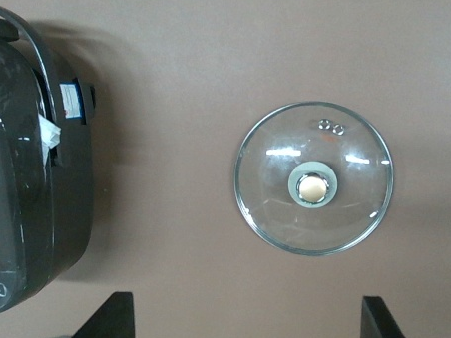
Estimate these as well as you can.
Where does the large black rice cooker at x=10, y=157 lie vertically with respect to the gripper's line of approach, according to the wrist camera, in inches? A rough figure will do.
I'd say 2 inches up.
Along the gripper's pointing direction, how far is the fingertip plane from the large black rice cooker at x=10, y=157, in inches? A rough figure will do.
Approximately 11 inches.
In this wrist-cam shot, is the large black rice cooker at x=10, y=157 on the left or the right side of the fingers?
I'd say left.
